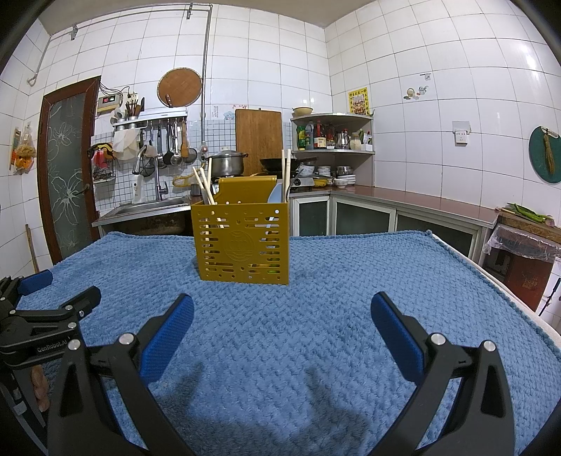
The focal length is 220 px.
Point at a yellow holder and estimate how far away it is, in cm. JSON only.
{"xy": [240, 235], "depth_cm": 31.9}
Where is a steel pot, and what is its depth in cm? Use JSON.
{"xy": [228, 162], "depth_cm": 129.1}
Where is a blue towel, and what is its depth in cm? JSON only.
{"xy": [273, 369], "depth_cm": 17.9}
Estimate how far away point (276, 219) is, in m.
0.31
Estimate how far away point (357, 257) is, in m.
0.42
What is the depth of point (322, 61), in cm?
181.8
